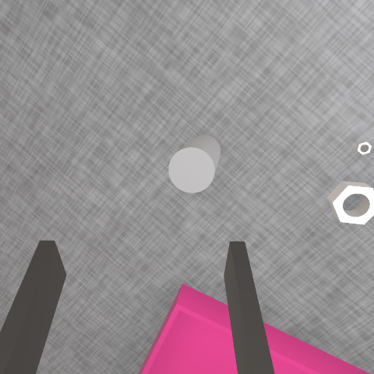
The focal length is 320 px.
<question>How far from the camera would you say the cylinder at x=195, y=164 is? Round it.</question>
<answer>That's 21 centimetres.</answer>
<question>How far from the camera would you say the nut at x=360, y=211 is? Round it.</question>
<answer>That's 28 centimetres.</answer>
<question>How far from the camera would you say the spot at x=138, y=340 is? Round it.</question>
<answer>That's 36 centimetres.</answer>
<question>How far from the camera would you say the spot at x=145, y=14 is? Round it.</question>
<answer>That's 27 centimetres.</answer>
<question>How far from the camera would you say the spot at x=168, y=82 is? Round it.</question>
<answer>That's 28 centimetres.</answer>
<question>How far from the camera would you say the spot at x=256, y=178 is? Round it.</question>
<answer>That's 29 centimetres.</answer>
